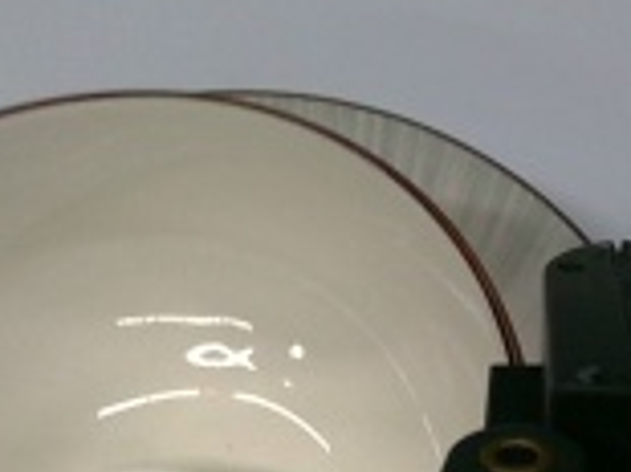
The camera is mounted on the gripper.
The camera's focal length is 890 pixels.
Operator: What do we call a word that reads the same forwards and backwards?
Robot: It is called a palindrome.
Operator: Which is nearest the camera out of the point at column 54, row 449 and the point at column 10, row 120?
Robot: point at column 10, row 120
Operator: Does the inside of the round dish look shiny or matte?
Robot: Shiny, with bright reflections
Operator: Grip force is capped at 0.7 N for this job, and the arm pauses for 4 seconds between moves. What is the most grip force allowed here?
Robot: The grip force is capped at 0.7 N.
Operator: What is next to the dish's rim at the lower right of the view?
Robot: A dark mechanical part is next to the rim.
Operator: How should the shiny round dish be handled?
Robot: Gently, without knocking its rim
Operator: Distance between the spot at column 75, row 327 and the point at column 514, row 250 please
Use cm. Number only.
Robot: 8.1
Operator: Now determine: the point at column 75, row 87 or the point at column 242, row 392, which is farther from the camera?
Robot: point at column 75, row 87
Operator: Which is closer to where the photo was taken from, the point at column 376, row 343 or the point at column 482, row 22?
Robot: point at column 376, row 343
